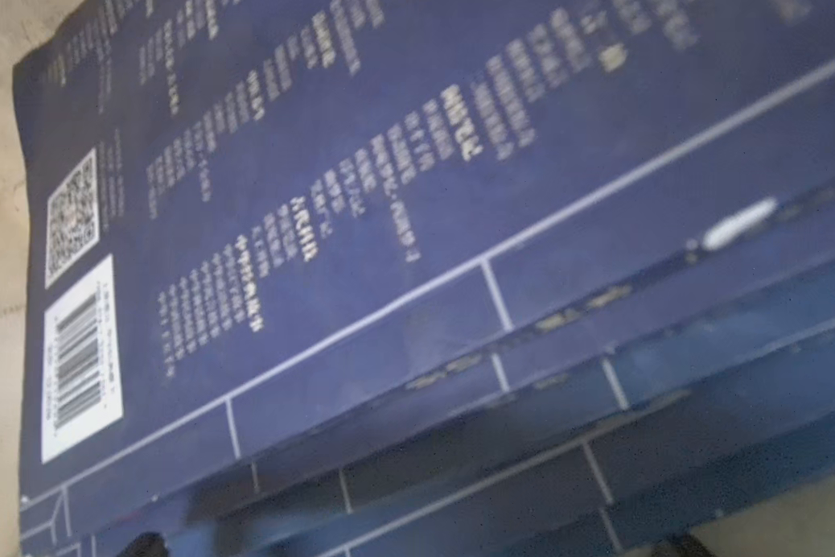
wrist camera: gripper needs up or down to point at the top navy book at pixel column 531, row 1? Up from the camera's view.
The top navy book at pixel column 531, row 1: how far in front of the fingers, along the direction the hand points? (in cm) That'd be 2.3 cm.
Say whether the arm needs to shift left or right to align with the top navy book at pixel column 531, row 1. Going by the photo, right.
